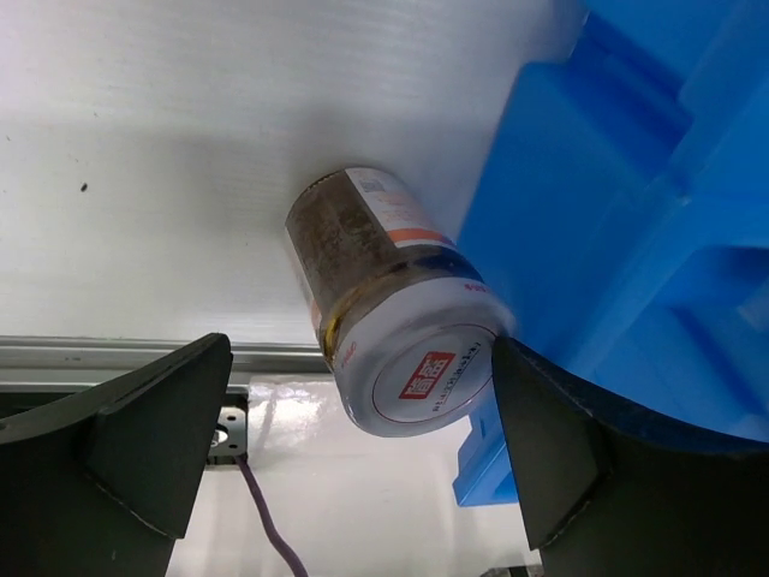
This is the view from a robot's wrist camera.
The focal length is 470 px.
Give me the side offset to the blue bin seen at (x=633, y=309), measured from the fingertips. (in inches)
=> Right 2.6 in
